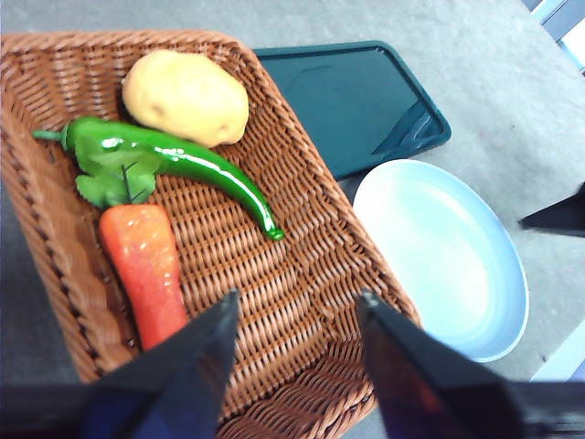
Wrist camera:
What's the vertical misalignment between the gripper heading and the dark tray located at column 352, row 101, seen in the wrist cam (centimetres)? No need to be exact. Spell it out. up three centimetres
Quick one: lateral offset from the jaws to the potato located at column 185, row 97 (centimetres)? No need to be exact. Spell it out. left eight centimetres
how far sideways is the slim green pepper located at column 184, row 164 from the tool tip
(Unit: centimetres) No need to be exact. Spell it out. left eight centimetres
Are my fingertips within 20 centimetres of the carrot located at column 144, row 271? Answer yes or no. yes
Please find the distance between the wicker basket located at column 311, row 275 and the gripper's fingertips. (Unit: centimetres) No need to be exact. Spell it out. nineteen centimetres
